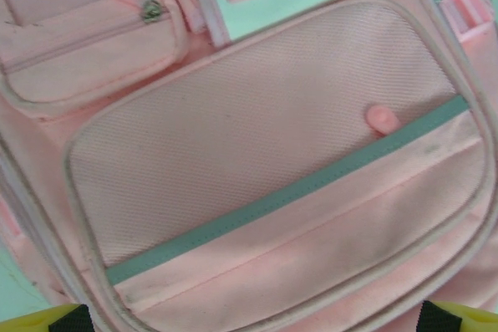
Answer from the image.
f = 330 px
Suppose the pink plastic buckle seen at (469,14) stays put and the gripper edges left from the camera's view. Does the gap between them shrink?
No
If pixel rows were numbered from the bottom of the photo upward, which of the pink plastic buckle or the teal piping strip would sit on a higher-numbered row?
The pink plastic buckle
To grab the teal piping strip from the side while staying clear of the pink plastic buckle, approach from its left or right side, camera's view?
Left
